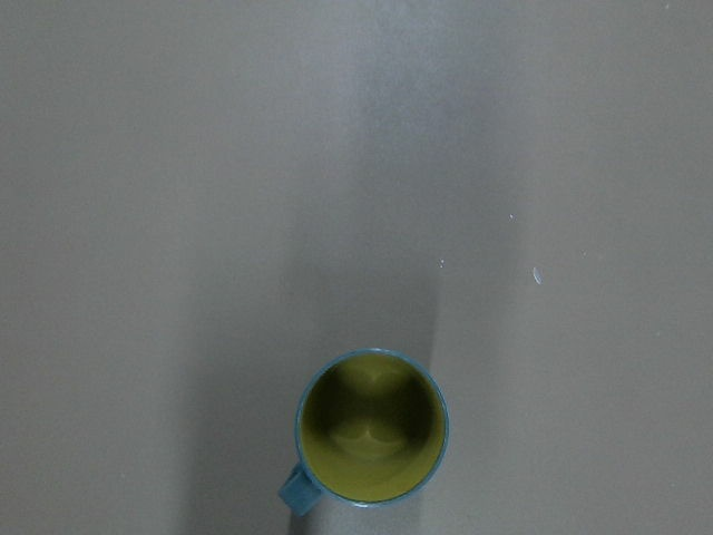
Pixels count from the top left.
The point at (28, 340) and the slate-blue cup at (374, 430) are 0.264 metres apart.
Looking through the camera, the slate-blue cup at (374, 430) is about 0.370 metres away.
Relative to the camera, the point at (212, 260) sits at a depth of 0.391 metres.
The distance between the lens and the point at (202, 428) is 0.372 metres.
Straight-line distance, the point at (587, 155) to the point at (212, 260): 0.303 metres.
